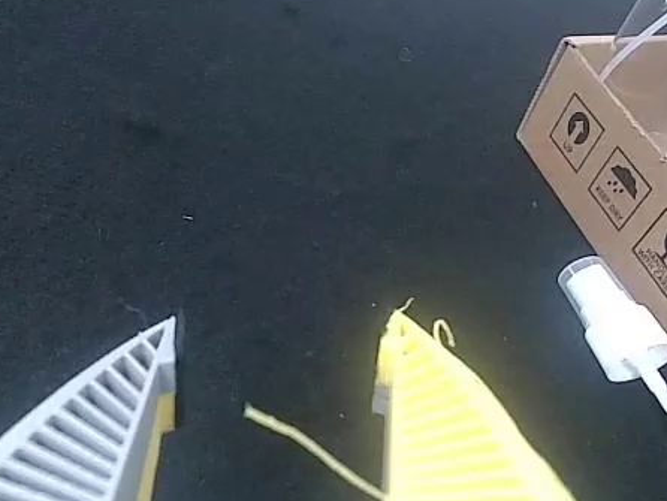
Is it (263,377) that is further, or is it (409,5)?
(409,5)

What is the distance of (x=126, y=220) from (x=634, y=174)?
198 mm

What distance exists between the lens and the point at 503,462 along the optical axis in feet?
0.320

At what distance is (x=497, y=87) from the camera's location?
0.371 metres

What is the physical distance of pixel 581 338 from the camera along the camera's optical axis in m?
0.267

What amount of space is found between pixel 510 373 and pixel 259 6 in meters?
0.246

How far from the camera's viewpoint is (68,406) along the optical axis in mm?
102

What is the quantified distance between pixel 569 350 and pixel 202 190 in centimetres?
15.4

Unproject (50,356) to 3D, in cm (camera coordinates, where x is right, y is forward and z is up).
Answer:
(-9.3, 21.6, -3.5)

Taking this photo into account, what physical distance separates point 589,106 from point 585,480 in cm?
15.3

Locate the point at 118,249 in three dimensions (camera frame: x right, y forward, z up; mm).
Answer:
(-81, 251, 1)

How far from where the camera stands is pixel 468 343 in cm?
25.5

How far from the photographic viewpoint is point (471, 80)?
0.371 m

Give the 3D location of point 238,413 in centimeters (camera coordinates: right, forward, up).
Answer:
(-3.0, 21.7, -5.2)

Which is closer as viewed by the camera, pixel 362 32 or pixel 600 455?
pixel 600 455

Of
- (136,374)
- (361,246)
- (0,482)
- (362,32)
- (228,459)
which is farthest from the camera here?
(362,32)

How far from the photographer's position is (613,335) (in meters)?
0.258

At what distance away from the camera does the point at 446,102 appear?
0.353 metres

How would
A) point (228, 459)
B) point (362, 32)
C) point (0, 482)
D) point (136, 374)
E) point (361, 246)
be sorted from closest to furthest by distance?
point (0, 482)
point (136, 374)
point (228, 459)
point (361, 246)
point (362, 32)

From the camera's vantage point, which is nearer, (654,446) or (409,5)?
(654,446)

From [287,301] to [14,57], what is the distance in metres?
0.187

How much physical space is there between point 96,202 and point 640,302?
0.218 metres

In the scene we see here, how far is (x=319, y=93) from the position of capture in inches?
13.33
